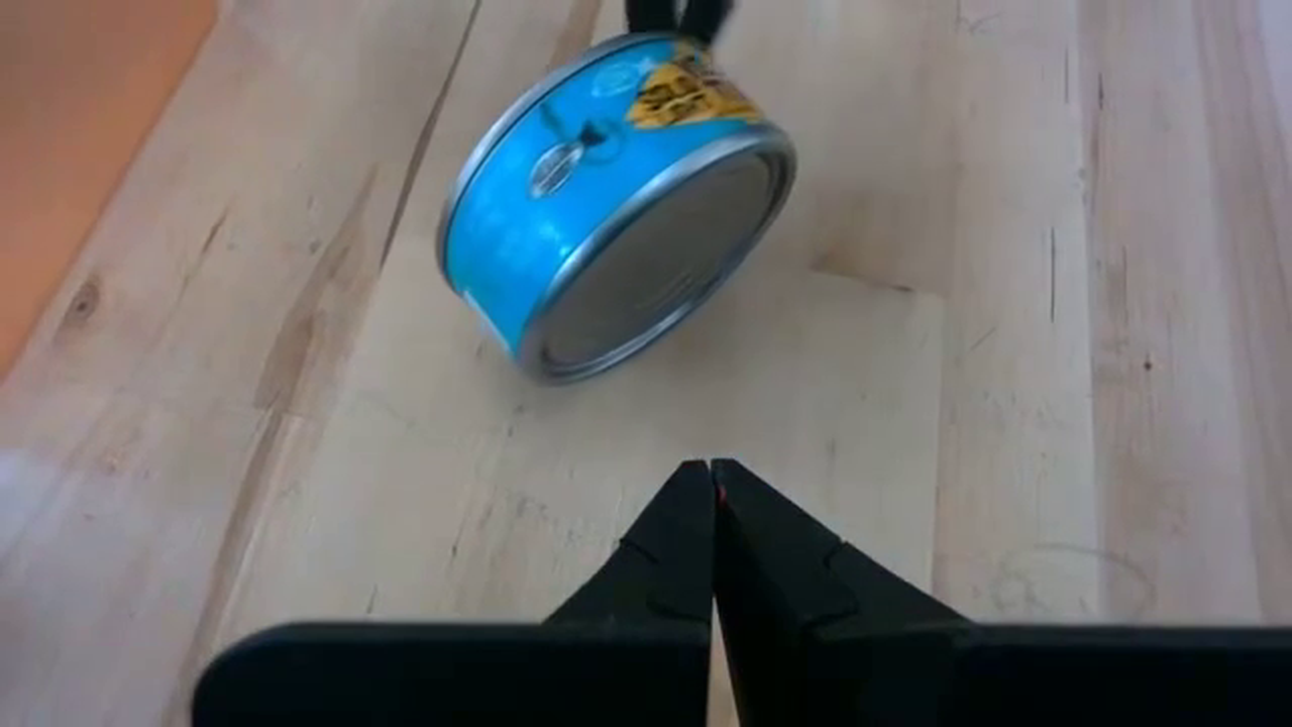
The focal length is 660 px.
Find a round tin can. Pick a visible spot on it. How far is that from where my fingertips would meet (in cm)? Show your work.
Where the fingertips would meet: at (711, 483), depth ≈ 11.0 cm
Round tin can: at (626, 180), depth ≈ 11.9 cm
Forward = object depth − fingertip depth = 11.9 − 11.0 = 0.9 cm
Right of the fingertips ≈ -1.5 cm
Down from the fingertips ≈ -5.3 cm
Total distance = √(forward² + right² + down²) = √(0.9² + (-1.5)² + (-5.3)²) = 5.6 cm
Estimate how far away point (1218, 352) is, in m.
0.202
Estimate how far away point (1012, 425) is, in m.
0.192
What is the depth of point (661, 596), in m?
0.062
